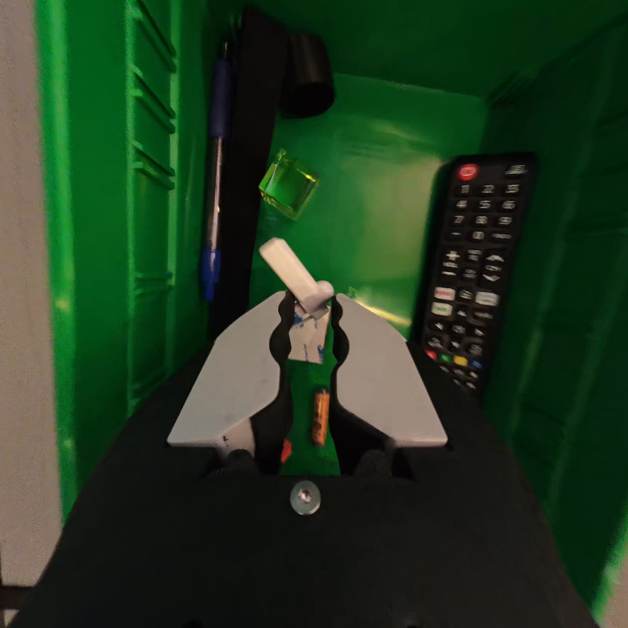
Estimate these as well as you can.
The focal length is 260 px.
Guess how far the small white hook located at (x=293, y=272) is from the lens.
13.0 cm
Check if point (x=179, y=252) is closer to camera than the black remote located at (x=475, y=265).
yes
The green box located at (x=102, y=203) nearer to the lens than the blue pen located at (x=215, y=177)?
yes
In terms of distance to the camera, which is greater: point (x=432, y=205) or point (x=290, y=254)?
point (x=432, y=205)
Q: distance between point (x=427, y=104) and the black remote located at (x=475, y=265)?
10.5 cm
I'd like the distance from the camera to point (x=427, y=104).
16.5 cm
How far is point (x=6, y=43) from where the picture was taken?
14.8 cm
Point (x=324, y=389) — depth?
18.9 cm
